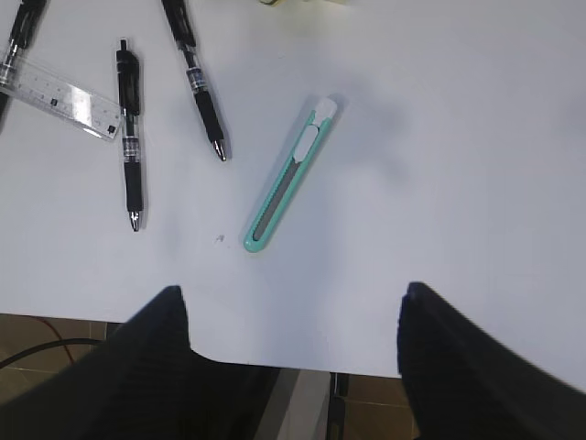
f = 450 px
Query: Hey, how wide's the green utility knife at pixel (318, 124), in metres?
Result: 0.016 m
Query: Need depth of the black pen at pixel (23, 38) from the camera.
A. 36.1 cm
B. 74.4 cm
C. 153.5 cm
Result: A. 36.1 cm
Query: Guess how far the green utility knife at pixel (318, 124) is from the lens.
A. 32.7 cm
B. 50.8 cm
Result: A. 32.7 cm
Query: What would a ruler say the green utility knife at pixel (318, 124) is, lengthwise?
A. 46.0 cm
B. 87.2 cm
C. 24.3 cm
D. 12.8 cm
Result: D. 12.8 cm
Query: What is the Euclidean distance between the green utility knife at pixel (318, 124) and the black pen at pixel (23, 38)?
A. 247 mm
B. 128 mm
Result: A. 247 mm
